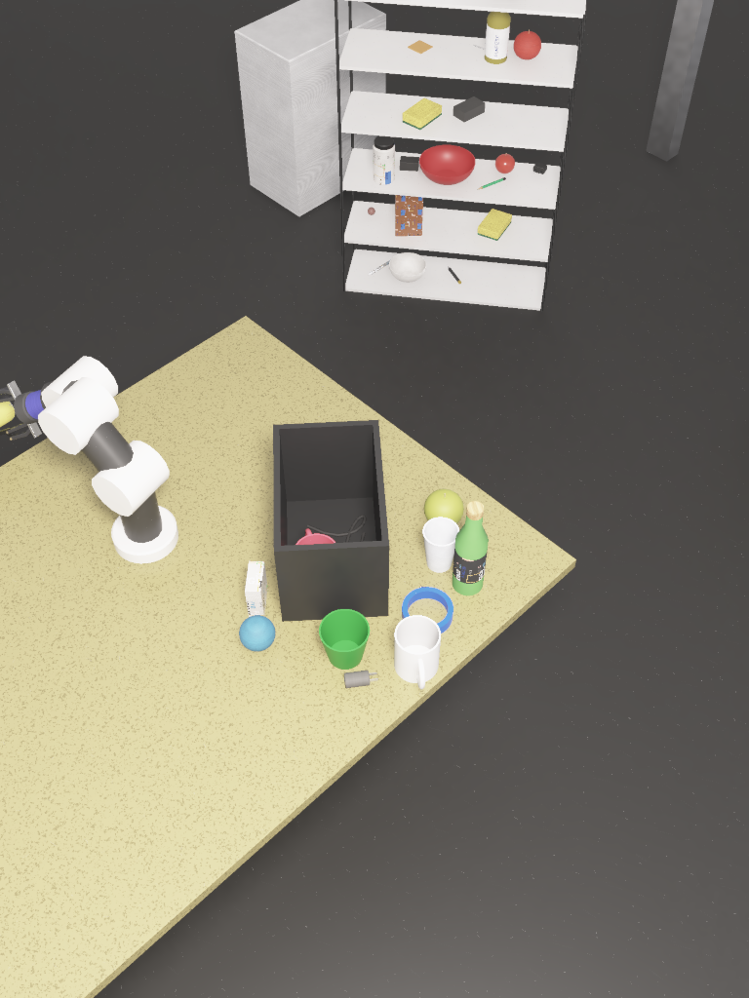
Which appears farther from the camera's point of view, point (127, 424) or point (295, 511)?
point (127, 424)

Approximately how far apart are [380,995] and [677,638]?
3.807 ft

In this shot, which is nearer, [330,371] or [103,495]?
[103,495]

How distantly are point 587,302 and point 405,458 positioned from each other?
160.1 cm

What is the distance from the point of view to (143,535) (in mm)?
2187

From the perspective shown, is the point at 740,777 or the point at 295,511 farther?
the point at 740,777

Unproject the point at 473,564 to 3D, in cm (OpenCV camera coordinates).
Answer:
(18.2, 12.1, 208.8)

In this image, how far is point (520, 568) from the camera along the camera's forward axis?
2206 millimetres

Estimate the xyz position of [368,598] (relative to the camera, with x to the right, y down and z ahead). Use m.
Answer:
(-0.012, 0.184, 2.088)

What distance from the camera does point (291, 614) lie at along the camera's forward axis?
2.113m

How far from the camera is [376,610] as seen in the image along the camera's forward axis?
2.120 m

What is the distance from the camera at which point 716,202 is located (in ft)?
13.404

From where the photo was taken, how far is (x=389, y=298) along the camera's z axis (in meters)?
3.757

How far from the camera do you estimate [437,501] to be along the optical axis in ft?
7.289

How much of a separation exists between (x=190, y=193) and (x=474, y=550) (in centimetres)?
254.1

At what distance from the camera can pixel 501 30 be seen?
10.125 feet

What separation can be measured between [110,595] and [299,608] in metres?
0.372
